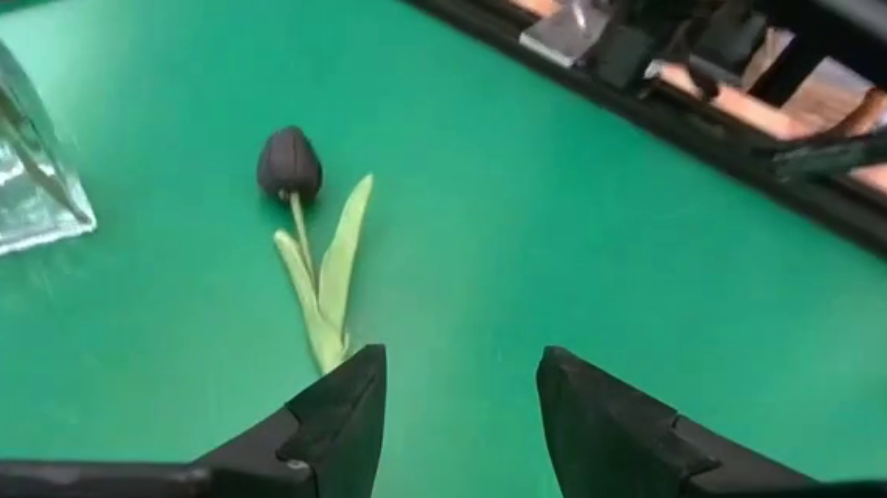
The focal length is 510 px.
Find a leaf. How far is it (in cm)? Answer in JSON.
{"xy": [338, 257], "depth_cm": 24.4}
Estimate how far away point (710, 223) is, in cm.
36.2
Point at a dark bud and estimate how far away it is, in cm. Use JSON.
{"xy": [290, 171], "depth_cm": 25.3}
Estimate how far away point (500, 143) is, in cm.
35.9
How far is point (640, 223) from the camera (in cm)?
34.1
